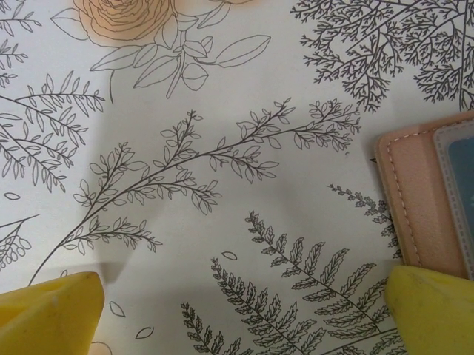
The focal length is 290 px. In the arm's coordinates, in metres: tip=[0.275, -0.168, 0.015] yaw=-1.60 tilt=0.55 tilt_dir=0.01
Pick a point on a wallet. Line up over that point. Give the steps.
Wallet: pixel (415, 162)
Spot straight below the gripper: (245, 281)
Offset right in the image: about 0.057 m
Offset up in the image: about 0.039 m
Image right, in the arm's axes = (cos(yaw), sin(yaw)) = (cos(-1.60), sin(-1.60)) = (-0.029, -1.000)
Image up, in the arm's axes = (-sin(yaw), cos(yaw)) = (1.000, -0.029)
Move = offset right * image right + offset up * image up = 0.057 * (-0.029, -1.000) + 0.039 * (1.000, -0.029) = (0.037, -0.058) m
Target = tip + move = (0.275, -0.168) + (0.037, -0.058) = (0.312, -0.226) m
Distance to move = sqrt(0.037^2 + (-0.058)^2) = 0.069 m
Lined up to begin with (within 0.02 m)? 0.069 >= 0.02, so no
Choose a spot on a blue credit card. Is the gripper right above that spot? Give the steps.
Blue credit card: pixel (460, 149)
Spot straight below the gripper: (245, 281)
Offset right in the image: about 0.070 m
Offset up in the image: about 0.042 m
Image right, in the arm's axes = (cos(yaw), sin(yaw)) = (cos(-1.60), sin(-1.60)) = (-0.029, -1.000)
Image up, in the arm's axes = (-sin(yaw), cos(yaw)) = (1.000, -0.029)
Move = offset right * image right + offset up * image up = 0.070 * (-0.029, -1.000) + 0.042 * (1.000, -0.029) = (0.040, -0.071) m
Target = tip + move = (0.275, -0.168) + (0.040, -0.071) = (0.315, -0.239) m
Distance to move = sqrt(0.040^2 + (-0.071)^2) = 0.081 m
Lined up (within 0.02 m)? 0.081 >= 0.02, so no
